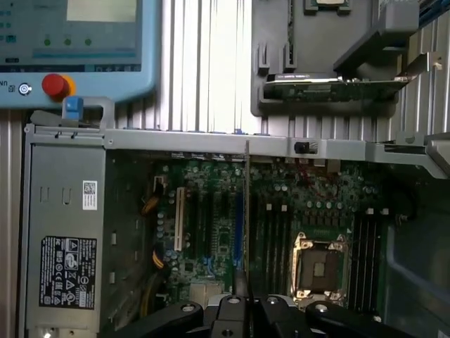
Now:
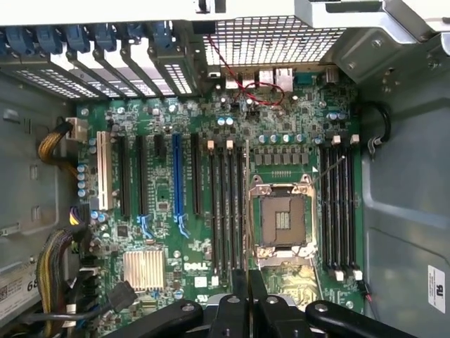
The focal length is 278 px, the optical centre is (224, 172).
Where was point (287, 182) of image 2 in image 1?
[326, 240]
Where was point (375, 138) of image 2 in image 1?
[402, 214]
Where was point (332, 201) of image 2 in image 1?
[361, 258]
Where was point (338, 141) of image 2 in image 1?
[371, 213]
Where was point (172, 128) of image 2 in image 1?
[236, 188]
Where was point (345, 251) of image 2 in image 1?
[368, 299]
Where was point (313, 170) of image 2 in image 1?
[348, 231]
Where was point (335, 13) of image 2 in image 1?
[391, 153]
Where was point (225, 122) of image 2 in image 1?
[281, 188]
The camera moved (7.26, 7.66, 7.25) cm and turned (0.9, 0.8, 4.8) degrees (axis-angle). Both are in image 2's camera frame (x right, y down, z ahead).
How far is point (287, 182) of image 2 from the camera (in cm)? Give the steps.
Match in image 1: (326, 240)
Lens distortion: small
With the camera's turn undone = (326, 240) rotated by (-0.9, -0.8, -4.8) degrees = (327, 236)
Parallax in y = 236 − 182 = 54 px
Pixels from centre = 236 − 172 = 64 px
Depth = (focal length × move down − pixels from centre × move ahead) / parallax = (278 × 7.66 − 64 × 7.25) / 54 = (2129.48 − 464) / 54 = 1665.48 / 54 = 30.8 cm
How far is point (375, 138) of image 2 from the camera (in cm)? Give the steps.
Match in image 1: (402, 214)
Lens distortion: small
With the camera's turn undone = (402, 214) rotated by (-0.9, -0.8, -4.8) degrees = (400, 203)
Parallax in y = 203 − 138 = 65 px
Pixels from centre = 203 − 172 = 31 px
Depth = (focal length × move down − pixels from centre × move ahead) / parallax = (278 × 7.66 − 31 × 7.25) / 65 = (2129.48 − 224.75) / 65 = 1904.73 / 65 = 29.3 cm
